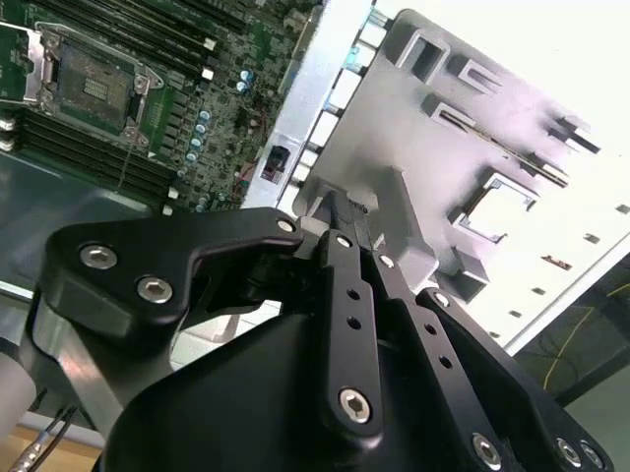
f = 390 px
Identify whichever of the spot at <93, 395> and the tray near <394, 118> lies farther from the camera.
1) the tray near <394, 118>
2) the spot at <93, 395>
1
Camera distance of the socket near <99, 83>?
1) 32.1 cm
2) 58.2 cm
1
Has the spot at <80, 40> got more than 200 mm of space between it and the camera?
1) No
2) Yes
2
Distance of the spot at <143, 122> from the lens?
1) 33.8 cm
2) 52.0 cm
1
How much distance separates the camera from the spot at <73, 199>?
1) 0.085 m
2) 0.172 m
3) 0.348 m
3
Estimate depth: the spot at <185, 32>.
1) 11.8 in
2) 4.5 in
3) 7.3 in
1
